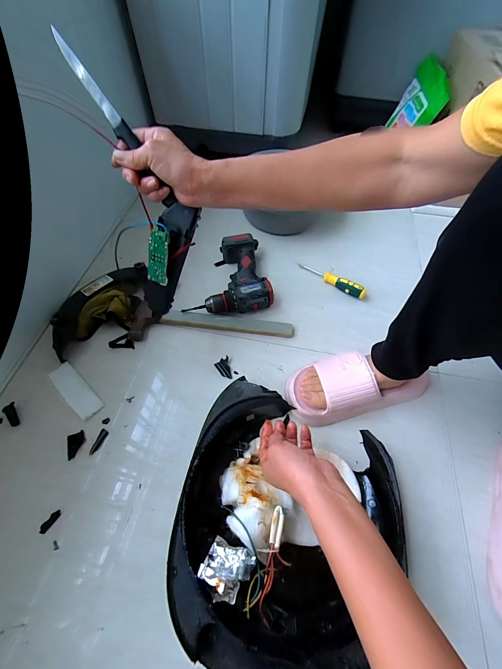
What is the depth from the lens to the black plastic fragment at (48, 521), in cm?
41.8
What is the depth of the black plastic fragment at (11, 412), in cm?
49.0
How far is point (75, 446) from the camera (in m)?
0.459
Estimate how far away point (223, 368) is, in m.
0.545
